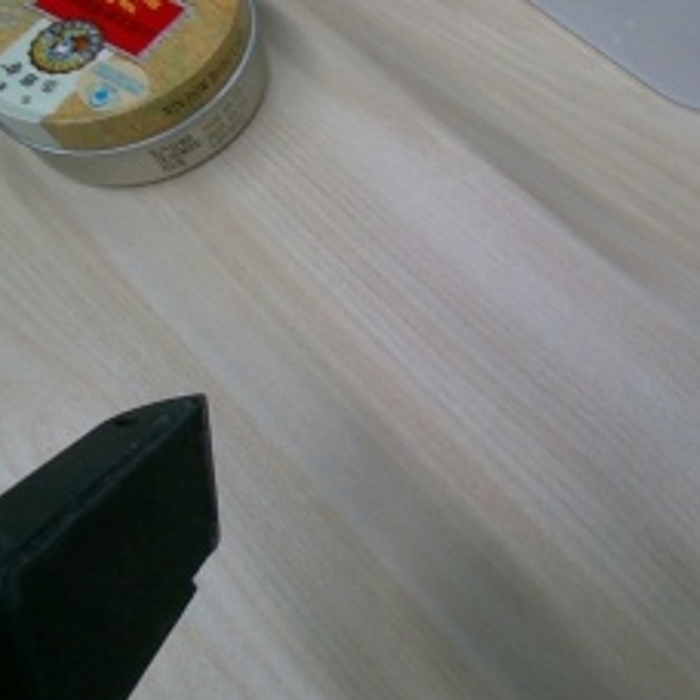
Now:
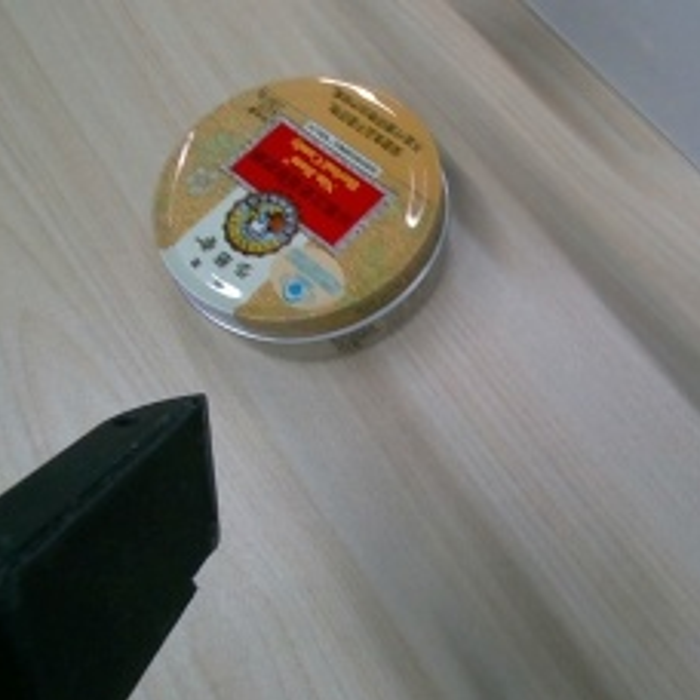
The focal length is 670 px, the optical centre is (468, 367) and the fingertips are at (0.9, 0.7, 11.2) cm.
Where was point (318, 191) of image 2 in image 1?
[121, 13]
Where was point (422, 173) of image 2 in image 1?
out of view
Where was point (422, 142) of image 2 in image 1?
out of view
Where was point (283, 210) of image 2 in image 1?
[87, 32]
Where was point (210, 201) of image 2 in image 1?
[14, 33]
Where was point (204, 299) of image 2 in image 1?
[10, 114]
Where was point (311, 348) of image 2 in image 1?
[135, 170]
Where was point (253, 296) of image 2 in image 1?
[60, 106]
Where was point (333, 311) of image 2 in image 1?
[138, 108]
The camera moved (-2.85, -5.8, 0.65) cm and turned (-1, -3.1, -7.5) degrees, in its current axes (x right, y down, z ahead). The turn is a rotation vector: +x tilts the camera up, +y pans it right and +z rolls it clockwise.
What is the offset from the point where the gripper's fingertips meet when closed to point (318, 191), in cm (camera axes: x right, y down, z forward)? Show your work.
Same point in image 1: (121, 13)
Lens distortion: small
With the camera's turn undone = (121, 13) rotated by (1, 3.1, 7.5) degrees = (211, -33)
Shift in y = -33 - 191 = -224 px
Pixels from centre = -33 - 367 = -400 px
Depth = (focal length * move down - pixels from centre * move ahead) / shift = (670 * (-5.8) - (-400) * 0.65) / (-224) = (-3886 - (-260)) / (-224) = -3626 / (-224) = 16.2 cm
Right of the camera = (x - centre x) * depth / focal length = (318 - 468) * 16.2 / 670 = -3.6 cm
Down from the camera = (y - centre y) * depth / focal length = (191 - 367) * 16.2 / 670 = -4.3 cm
Offset = (right, down, depth) - fingertips = (-3.6, -4.3, 16.2) - (0.9, 0.7, 11.2) = (-4.5, -5.0, 5.0) cm
Would the fingertips close on that exact spot? no
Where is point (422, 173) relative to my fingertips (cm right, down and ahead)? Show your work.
Same point in image 1: out of view, so can't triangulate
Depth ~ 15.9 cm
Right of the camera = (x - centre x) * depth / focal length = (422 - 468) * 15.9 / 670 = -1.1 cm
Down from the camera = (y - centre y) * depth / focal length = (173 - 367) * 15.9 / 670 = -4.6 cm
Offset = (right, down, depth) - fingertips = (-1.1, -4.6, 15.9) - (0.9, 0.7, 11.2) = (-2.0, -5.3, 4.7) cm
Would the fingertips close on that exact spot? no
